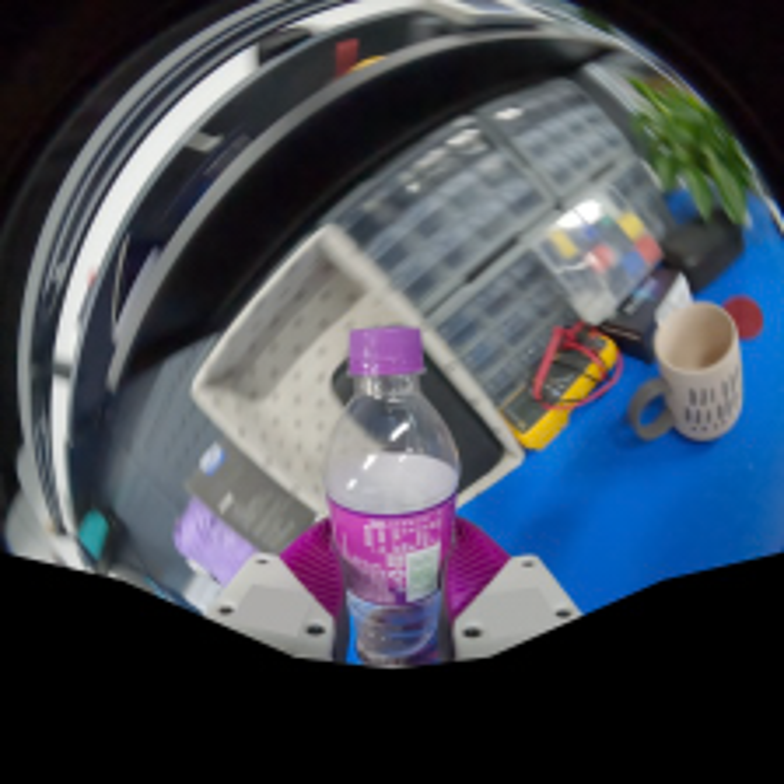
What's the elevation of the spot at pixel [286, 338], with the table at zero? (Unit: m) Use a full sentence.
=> Relative to the table, the height of the spot at pixel [286, 338] is 0.302 m.
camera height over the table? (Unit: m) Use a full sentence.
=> The camera is 0.263 m above the table.
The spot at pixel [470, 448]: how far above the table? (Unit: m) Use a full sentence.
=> The spot at pixel [470, 448] is 0.065 m above the table.
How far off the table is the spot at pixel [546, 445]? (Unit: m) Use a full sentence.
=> Relative to the table, the height of the spot at pixel [546, 445] is 0.000 m.
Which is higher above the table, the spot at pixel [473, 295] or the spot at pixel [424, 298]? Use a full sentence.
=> The one that's higher is the spot at pixel [424, 298].
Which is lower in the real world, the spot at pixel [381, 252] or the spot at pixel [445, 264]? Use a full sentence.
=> Of the spot at pixel [381, 252] and the spot at pixel [445, 264], the spot at pixel [445, 264] is lower.
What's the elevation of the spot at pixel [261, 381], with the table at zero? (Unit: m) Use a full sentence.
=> Relative to the table, the height of the spot at pixel [261, 381] is 0.289 m.
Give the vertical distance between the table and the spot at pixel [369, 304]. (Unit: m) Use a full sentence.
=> Relative to the table, the height of the spot at pixel [369, 304] is 0.257 m.
